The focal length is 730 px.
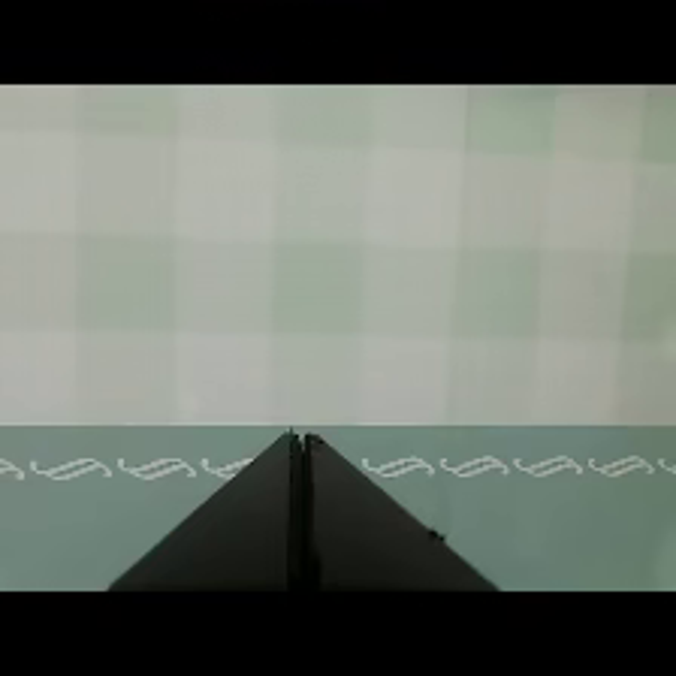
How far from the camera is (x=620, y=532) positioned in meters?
0.335

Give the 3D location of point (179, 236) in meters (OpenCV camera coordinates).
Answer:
(-0.055, -0.046, 0.297)

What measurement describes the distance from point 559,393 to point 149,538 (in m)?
0.191

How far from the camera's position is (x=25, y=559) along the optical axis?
1.007ft

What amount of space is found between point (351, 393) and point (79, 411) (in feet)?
0.375

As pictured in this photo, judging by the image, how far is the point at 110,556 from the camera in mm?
311

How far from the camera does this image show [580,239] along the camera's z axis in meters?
0.315

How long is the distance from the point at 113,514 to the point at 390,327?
0.143 m

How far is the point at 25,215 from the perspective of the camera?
289 mm

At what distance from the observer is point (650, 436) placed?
330 mm

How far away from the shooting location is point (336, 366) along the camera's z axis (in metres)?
0.311

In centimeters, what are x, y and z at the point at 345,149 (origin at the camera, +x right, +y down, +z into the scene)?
(1.3, -8.3, 29.9)

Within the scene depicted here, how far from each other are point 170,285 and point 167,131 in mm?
62

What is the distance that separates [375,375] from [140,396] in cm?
10.0

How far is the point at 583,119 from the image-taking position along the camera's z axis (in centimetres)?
30.8

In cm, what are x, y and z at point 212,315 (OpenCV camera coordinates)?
(-4.3, -1.4, 30.2)

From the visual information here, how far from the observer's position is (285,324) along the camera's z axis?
1.004 feet

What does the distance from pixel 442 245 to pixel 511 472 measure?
10.6 centimetres
